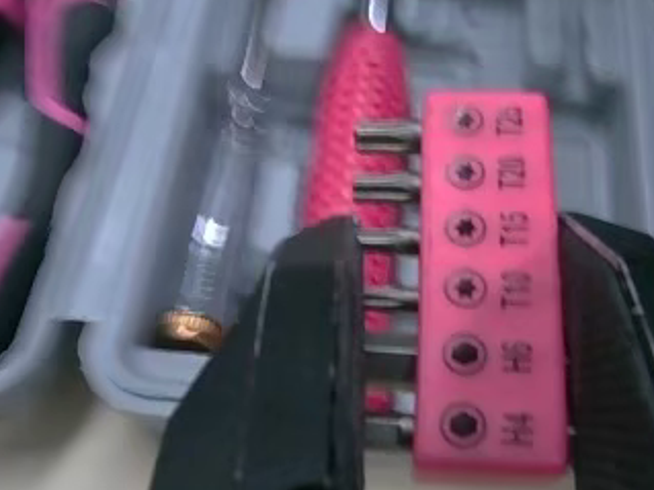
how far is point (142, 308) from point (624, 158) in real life In the real scene, point (624, 158) and point (142, 308) are separated by 11.8cm, point to point.
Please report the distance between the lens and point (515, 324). Point (515, 324) lies at roughly 8.2cm from the camera.
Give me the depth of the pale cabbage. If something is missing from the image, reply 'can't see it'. can't see it
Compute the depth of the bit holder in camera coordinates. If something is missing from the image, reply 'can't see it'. The estimated depth of the bit holder from the camera is 8.5cm.
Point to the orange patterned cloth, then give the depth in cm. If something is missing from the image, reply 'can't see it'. can't see it
